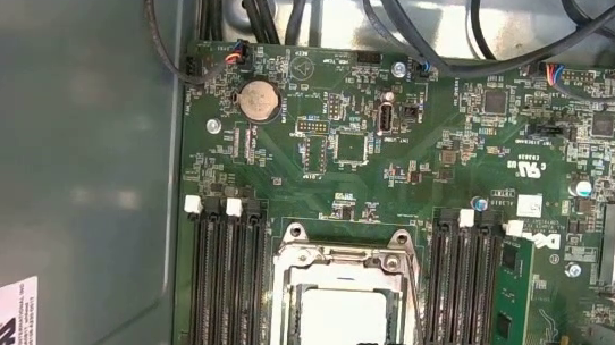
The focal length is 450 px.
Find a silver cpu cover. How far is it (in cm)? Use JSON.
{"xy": [343, 296], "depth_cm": 23.1}
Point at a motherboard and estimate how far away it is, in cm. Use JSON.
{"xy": [514, 230], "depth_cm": 21.8}
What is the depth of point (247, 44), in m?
0.223
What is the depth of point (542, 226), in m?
0.238
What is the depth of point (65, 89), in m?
0.143
